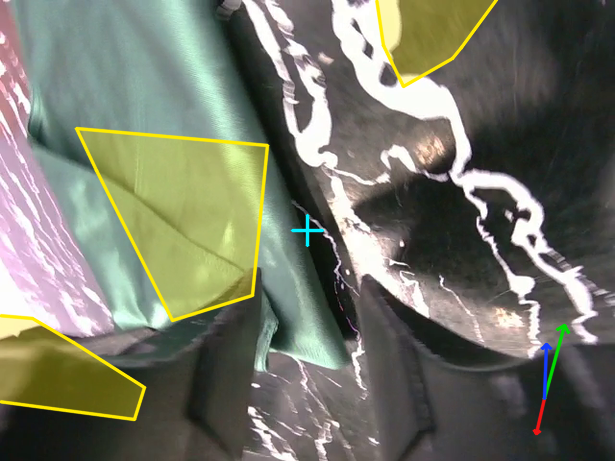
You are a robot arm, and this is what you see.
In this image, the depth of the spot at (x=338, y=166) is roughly 149 mm.
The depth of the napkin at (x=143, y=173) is 237 mm.
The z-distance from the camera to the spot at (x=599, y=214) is 104 mm.
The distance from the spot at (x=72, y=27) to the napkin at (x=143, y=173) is 95 mm.
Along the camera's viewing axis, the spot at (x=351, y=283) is 169 mm out.
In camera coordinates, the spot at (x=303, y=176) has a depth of 162 mm.
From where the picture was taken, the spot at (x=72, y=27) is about 225 mm away.
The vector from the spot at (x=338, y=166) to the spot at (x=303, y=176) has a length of 19 mm.
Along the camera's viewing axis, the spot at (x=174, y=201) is 229 mm out.
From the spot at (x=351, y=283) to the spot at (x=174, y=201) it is 125 mm.
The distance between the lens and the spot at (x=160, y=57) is 184 mm.
